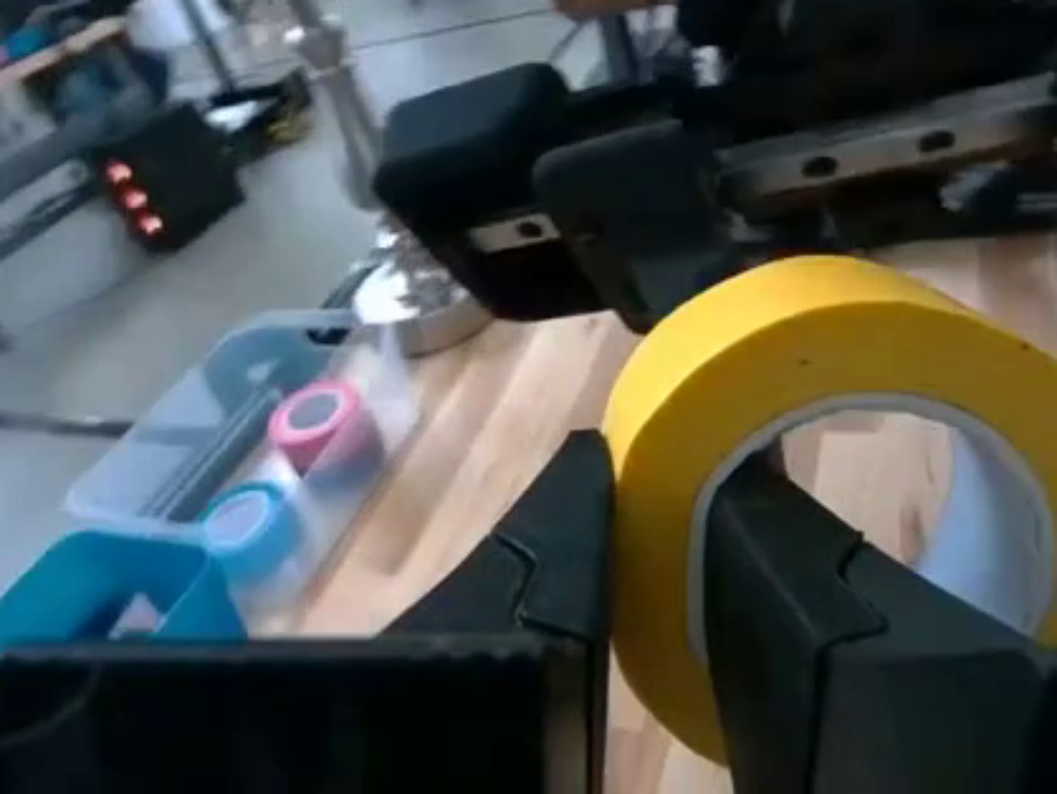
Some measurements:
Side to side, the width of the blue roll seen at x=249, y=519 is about 0.052 m.
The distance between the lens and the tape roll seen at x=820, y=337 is 0.085 m.
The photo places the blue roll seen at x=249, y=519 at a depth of 0.480 m.
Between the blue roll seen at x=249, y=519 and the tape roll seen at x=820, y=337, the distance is 0.463 m.
